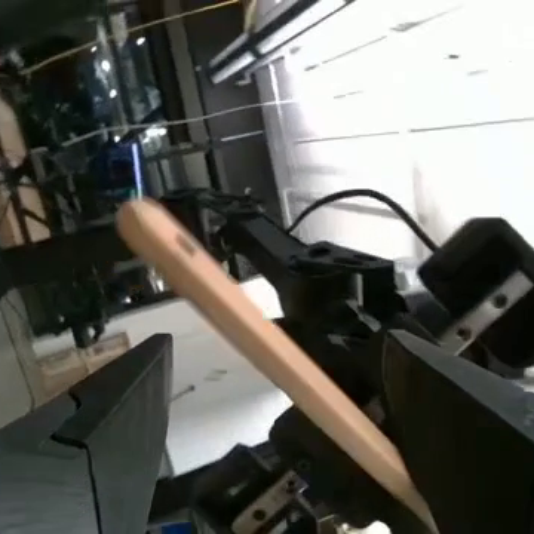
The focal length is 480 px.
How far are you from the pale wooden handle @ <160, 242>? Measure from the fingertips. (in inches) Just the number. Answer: 1.7
